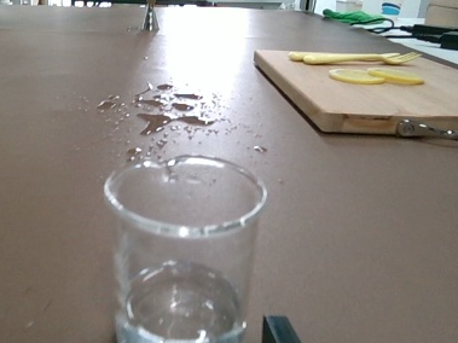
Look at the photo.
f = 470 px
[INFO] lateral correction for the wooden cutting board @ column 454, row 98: Right
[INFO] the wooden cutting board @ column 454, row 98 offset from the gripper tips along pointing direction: 27.9 cm
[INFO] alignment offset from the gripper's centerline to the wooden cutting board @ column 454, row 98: 28.9 cm right, then 8.0 cm up
